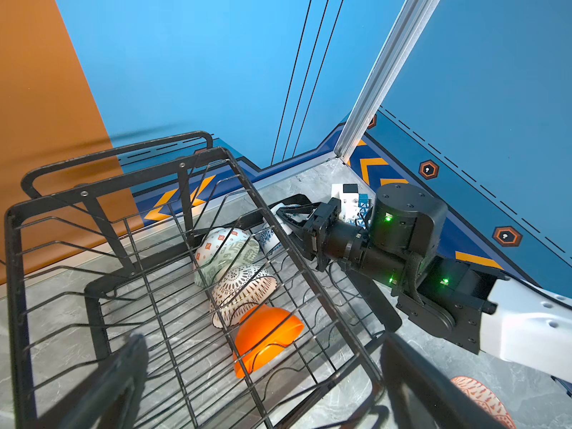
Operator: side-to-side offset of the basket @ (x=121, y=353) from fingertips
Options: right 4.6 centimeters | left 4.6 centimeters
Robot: left 4.6 centimeters
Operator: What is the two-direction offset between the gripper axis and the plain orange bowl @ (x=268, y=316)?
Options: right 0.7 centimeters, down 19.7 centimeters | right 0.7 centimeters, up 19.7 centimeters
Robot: right 0.7 centimeters, down 19.7 centimeters
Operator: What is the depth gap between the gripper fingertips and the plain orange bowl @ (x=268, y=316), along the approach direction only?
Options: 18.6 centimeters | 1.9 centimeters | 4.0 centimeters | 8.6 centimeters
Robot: 18.6 centimeters
